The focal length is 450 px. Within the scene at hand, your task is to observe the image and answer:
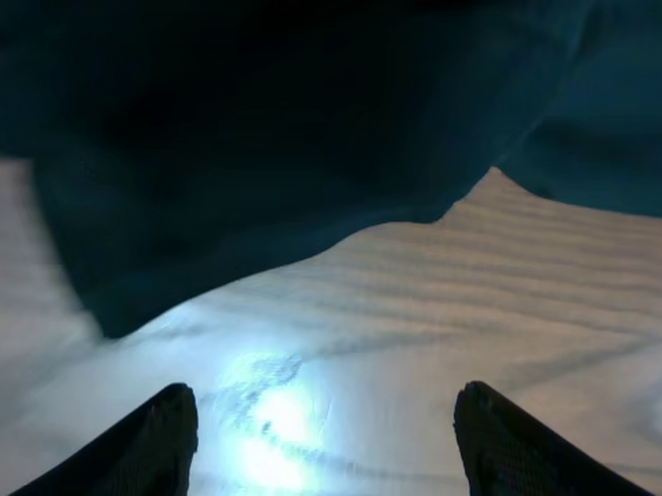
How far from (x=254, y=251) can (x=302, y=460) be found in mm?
96

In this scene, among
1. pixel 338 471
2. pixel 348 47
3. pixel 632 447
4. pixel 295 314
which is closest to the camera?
pixel 348 47

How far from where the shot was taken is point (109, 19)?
0.135 metres

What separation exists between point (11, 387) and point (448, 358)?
0.562ft

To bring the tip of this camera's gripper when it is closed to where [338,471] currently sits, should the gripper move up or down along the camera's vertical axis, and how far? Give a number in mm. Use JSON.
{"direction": "down", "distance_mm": 66}

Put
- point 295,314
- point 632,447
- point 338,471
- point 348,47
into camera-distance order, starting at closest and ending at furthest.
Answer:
point 348,47 < point 295,314 < point 338,471 < point 632,447

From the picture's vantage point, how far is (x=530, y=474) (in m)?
0.065

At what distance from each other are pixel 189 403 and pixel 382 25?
0.128 metres

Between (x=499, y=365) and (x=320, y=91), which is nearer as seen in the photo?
(x=320, y=91)

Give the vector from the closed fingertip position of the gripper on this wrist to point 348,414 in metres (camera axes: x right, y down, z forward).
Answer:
(0.009, 0.037, 0.097)

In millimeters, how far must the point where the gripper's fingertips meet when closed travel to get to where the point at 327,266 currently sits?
84

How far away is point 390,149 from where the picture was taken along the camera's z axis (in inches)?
6.42

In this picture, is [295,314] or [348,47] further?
[295,314]

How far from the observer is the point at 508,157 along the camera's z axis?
18.1 centimetres

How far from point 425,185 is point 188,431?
120 mm

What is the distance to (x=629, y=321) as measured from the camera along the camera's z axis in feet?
0.707

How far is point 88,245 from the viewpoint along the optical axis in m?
0.154

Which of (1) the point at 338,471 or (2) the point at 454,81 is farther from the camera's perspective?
(1) the point at 338,471

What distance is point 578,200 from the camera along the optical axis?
19.3cm

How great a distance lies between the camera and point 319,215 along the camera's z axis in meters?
0.167

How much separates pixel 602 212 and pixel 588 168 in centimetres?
2.4

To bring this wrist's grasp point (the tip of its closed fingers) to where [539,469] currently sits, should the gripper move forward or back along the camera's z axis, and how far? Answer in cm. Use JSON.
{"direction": "back", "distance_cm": 3.3}

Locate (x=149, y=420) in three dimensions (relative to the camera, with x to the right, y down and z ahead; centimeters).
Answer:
(-3.0, 2.9, 7.3)

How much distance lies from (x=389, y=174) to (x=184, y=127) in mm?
74

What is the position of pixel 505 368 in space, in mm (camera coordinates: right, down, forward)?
(80, 55, 205)

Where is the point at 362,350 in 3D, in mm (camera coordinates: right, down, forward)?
(13, 43, 186)

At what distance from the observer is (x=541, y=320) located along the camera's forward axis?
0.204 metres
